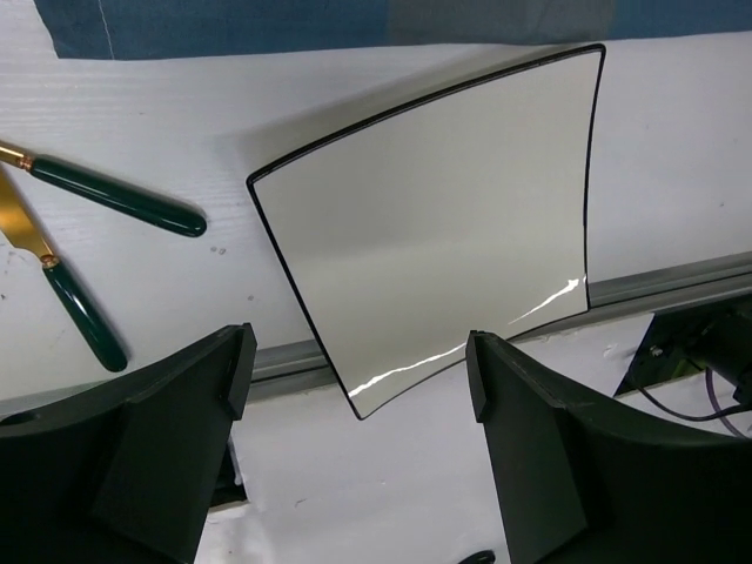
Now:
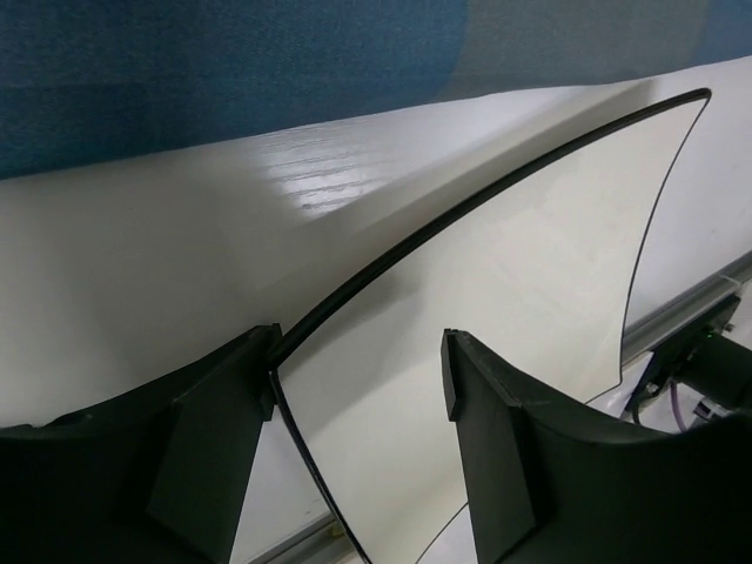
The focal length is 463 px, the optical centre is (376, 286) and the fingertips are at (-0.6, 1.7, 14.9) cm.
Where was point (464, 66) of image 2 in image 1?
[393, 22]
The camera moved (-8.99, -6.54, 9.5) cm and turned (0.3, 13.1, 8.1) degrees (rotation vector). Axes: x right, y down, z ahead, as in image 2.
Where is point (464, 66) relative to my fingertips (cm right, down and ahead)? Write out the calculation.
In image 1: (393, 22)
Lens distortion: small
Without the rotation = (393, 22) rotated by (-0.3, -13.1, -8.1) degrees = (248, 26)
Disparity in x = 248 - 464 = -216 px
Pixels from centre = 248 - 376 = -128 px
Depth = (focal length × move right - pixels from centre × move ahead) / disparity = (463 × (-8.99) - (-128) × 9.5) / (-216) = (-4162.37 - (-1216)) / (-216) = -2946.37 / (-216) = 13.6 cm
Right of the camera = (x - centre x) × depth / focal length = (464 - 376) × 13.6 / 463 = 2.6 cm
Down from the camera = (y - centre y) × depth / focal length = (66 - 286) × 13.6 / 463 = -6.5 cm
Offset = (right, down, depth) - fingertips = (2.6, -6.5, 13.6) - (-0.6, 1.7, 14.9) = (3.2, -8.2, -1.3) cm
Between the fingers? no
